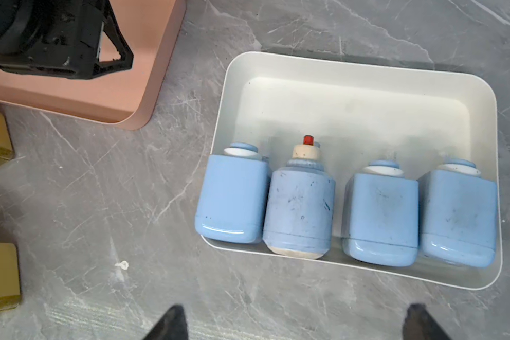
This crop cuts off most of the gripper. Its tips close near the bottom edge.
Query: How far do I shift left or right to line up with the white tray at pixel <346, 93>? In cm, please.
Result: right 5.4 centimeters
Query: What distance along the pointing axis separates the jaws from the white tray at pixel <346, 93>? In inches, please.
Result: 11.8 inches
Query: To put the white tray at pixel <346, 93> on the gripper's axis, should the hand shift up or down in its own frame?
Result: down
